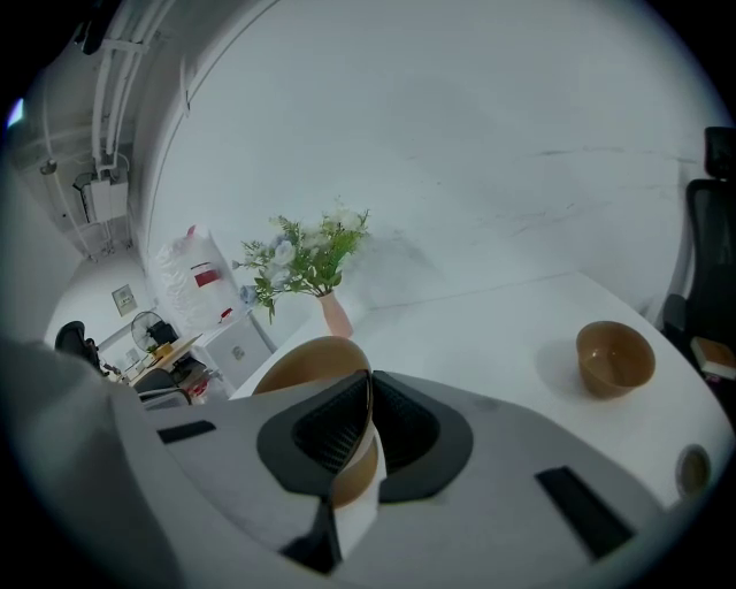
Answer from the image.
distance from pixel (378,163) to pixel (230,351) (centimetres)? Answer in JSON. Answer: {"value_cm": 96.4}
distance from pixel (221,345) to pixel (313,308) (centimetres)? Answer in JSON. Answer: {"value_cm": 50.8}
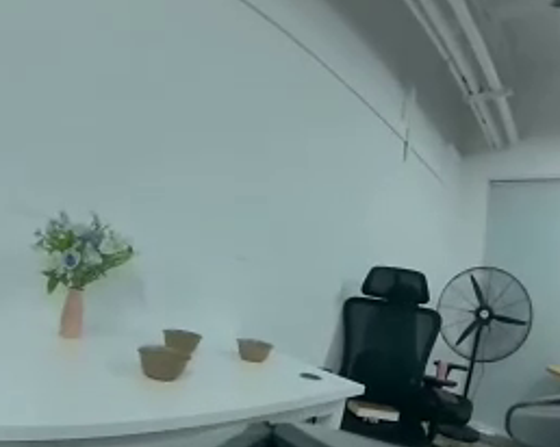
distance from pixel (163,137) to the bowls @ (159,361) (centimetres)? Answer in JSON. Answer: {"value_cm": 76.1}
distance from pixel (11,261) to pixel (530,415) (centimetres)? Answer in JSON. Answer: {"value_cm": 107.1}
